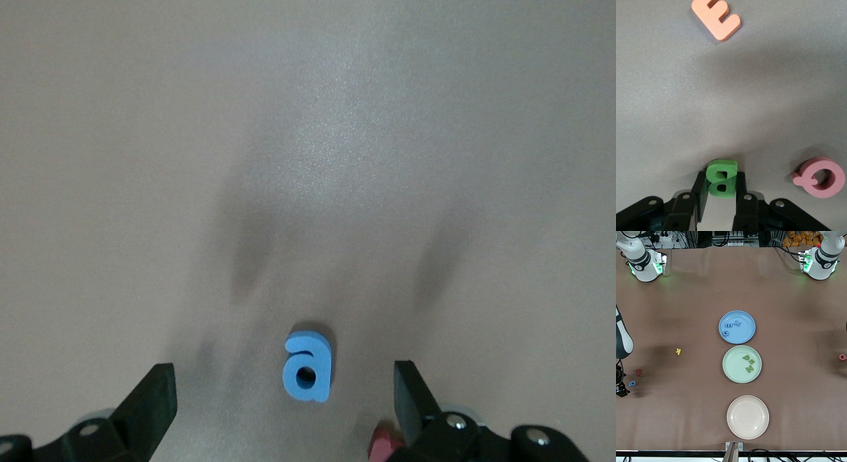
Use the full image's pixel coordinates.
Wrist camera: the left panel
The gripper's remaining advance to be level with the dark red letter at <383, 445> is 1 centimetre.
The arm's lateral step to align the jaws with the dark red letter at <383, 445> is 5 centimetres to the right.
